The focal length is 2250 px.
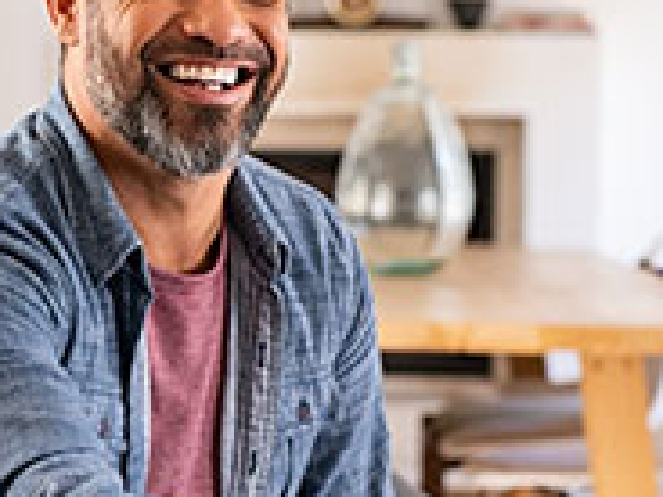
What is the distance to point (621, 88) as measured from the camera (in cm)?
835

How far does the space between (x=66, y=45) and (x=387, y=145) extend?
254 centimetres

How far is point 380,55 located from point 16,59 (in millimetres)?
1339

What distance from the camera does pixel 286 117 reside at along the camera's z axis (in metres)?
8.04

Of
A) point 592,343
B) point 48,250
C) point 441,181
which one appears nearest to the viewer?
point 48,250

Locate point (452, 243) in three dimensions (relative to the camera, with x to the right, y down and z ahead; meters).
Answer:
(0.24, -0.01, 4.62)

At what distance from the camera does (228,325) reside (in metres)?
1.89

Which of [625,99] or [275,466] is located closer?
[275,466]

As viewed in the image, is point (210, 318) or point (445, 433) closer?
point (210, 318)

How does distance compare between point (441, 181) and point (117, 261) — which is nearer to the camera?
point (117, 261)

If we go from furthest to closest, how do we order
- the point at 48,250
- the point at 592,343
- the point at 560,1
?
1. the point at 560,1
2. the point at 592,343
3. the point at 48,250

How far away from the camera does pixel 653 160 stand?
8362 mm

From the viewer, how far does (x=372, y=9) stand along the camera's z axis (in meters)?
8.16

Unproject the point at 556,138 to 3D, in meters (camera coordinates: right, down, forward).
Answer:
(0.81, -0.40, 8.24)

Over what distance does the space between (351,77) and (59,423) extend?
6.52m

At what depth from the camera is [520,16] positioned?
8280 millimetres

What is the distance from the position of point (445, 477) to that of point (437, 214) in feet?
1.99

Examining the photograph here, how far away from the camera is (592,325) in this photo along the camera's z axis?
11.6 feet

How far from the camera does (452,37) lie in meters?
8.14

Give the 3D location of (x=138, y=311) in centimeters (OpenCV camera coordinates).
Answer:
(-16, 5, 181)

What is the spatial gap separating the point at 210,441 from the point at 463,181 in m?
2.72

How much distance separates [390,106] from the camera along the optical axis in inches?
180

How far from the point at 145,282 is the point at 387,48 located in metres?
6.36
